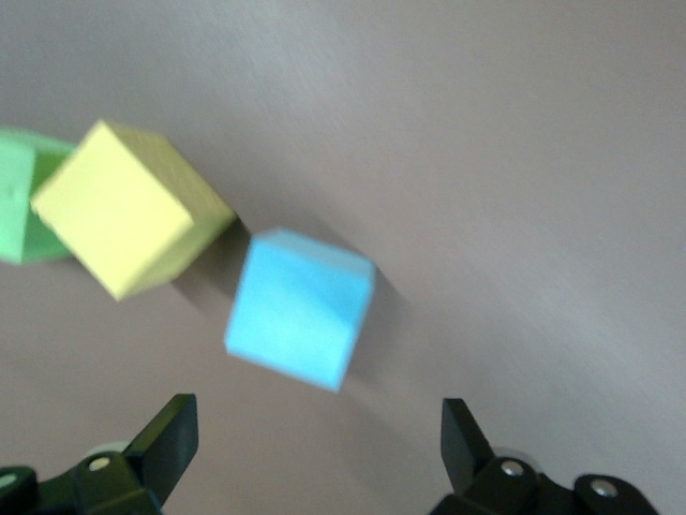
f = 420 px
(1) If the light blue block at (306, 290) is going to bump into the yellow block at (124, 203) by moving sideways, it has to move which way in the picture, left or right?
Solution: left
(2) If this photo were cropped to just its right half, would most of the yellow block at (124, 203) survive the crop?
Solution: no
(3) A lid slides in horizontally and hides the green cube at (29, 155) only after hiding the light blue block at (306, 290). From which side of the image does it enter: left or right?
Solution: right
